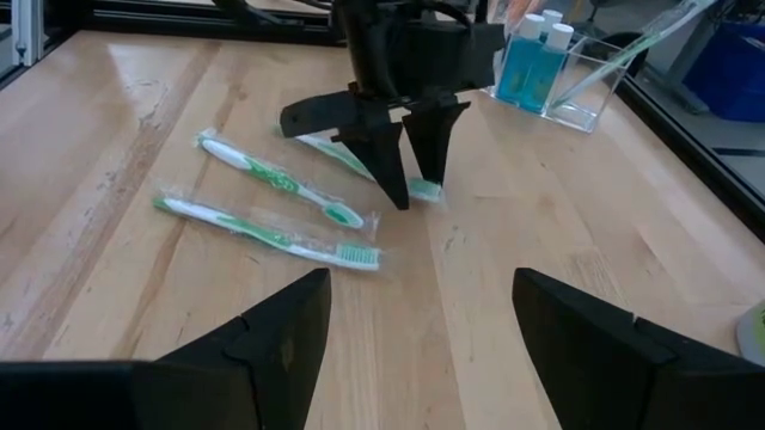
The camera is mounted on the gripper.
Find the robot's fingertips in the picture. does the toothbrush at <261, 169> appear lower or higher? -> higher
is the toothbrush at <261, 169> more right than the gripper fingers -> no
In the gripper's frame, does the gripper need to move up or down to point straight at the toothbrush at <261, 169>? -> down
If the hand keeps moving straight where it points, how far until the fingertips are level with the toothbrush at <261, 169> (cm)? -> 22.6
